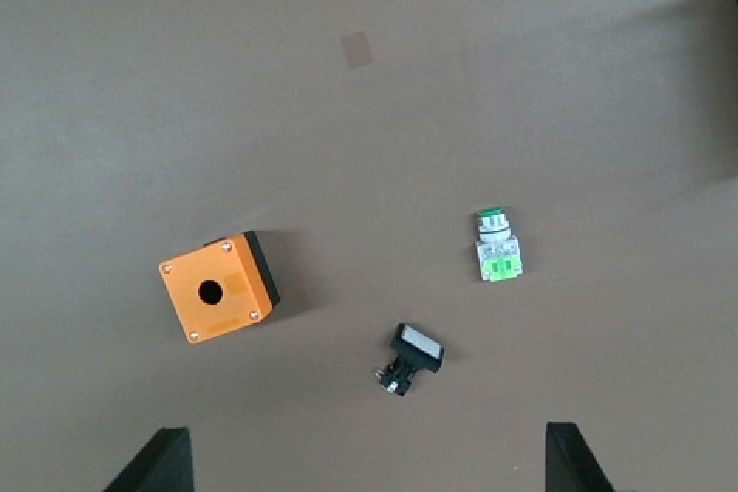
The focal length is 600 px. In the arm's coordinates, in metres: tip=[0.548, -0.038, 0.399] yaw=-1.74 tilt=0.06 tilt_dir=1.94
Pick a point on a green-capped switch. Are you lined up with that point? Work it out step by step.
Green-capped switch: at (497, 249)
Spot straight below the gripper: (421, 226)
Error right in the picture ≈ 0.068 m
Error up in the picture ≈ -0.018 m
Picture right, in the arm's axes = (cos(yaw), sin(yaw)) = (cos(-1.74), sin(-1.74)) = (-0.168, -0.986)
Picture up, in the arm's axes = (-sin(yaw), cos(yaw)) = (0.986, -0.168)
Move = error right × picture right + error up × picture up = 0.068 × (-0.168, -0.986) + (-0.018) × (0.986, -0.168) = (-0.029, -0.064) m
Goal = tip + move = (0.548, -0.038) + (-0.029, -0.064) = (0.519, -0.102) m
Length of the move = √((-0.029)² + (-0.064)²) = 0.070 m
Lined up (within 0.02 m)? 0.070 ≥ 0.02, so no
